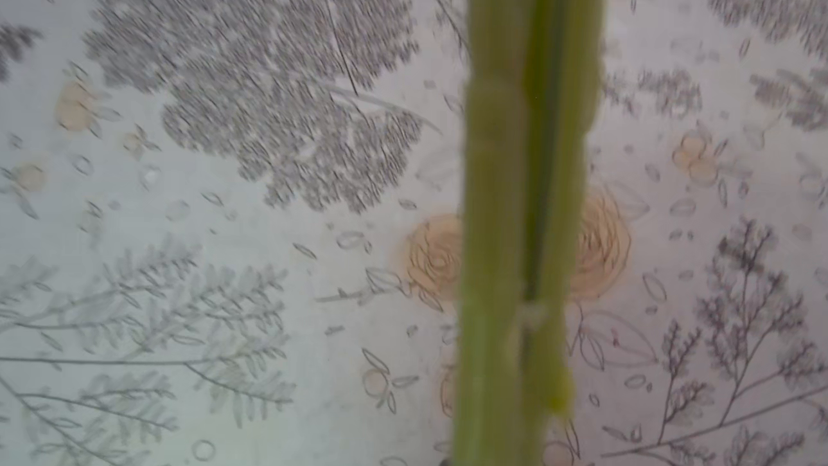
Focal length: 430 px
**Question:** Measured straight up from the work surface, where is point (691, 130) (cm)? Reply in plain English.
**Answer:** It's 0.0 cm up.

